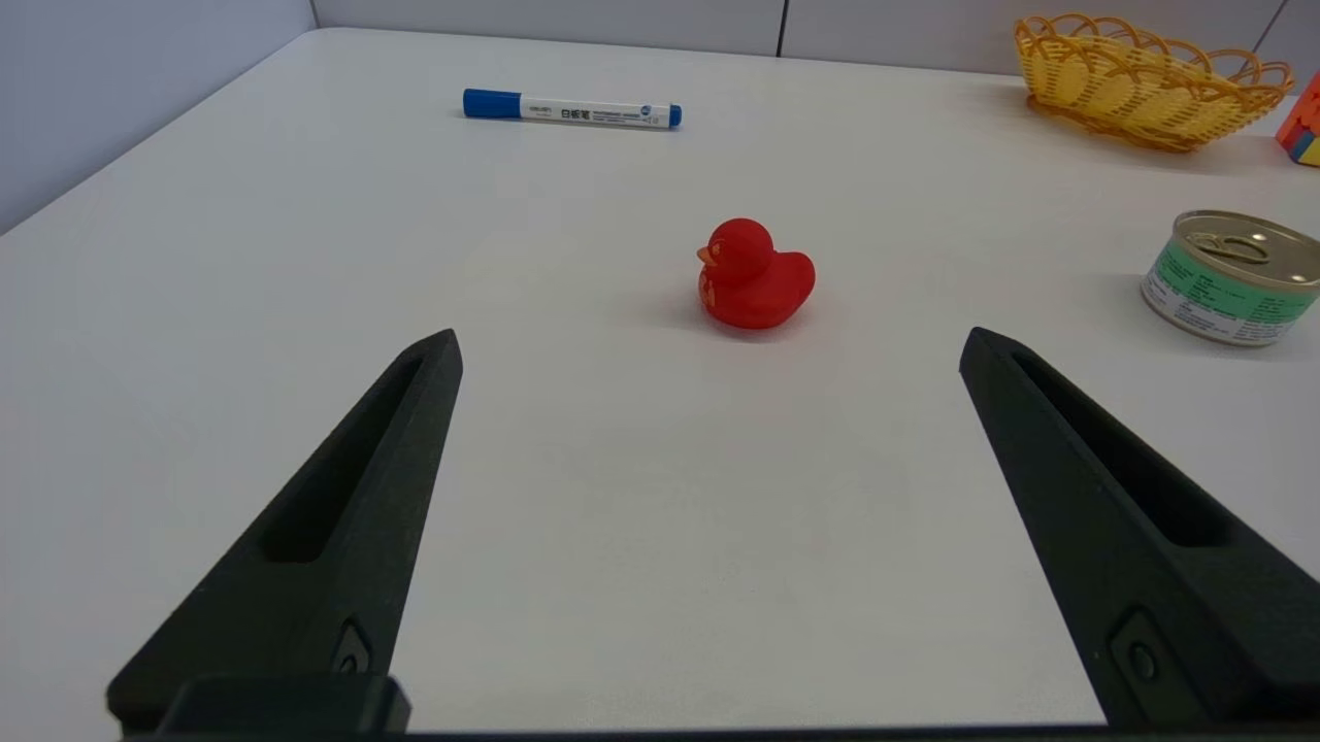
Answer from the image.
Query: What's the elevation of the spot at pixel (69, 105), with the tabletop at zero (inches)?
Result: 1.2 inches.
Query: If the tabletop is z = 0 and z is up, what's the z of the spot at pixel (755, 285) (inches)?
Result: 0.8 inches.
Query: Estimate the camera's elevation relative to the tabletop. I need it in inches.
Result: 6.9 inches.
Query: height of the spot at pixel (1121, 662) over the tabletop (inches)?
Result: 4.0 inches.
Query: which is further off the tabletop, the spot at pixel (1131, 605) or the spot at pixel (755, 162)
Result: The spot at pixel (1131, 605).
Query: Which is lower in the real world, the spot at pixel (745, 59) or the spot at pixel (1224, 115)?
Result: The spot at pixel (745, 59).
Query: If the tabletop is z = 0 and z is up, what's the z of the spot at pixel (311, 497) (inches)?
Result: 4.2 inches.
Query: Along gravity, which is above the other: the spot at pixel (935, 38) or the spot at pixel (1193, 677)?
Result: The spot at pixel (1193, 677).
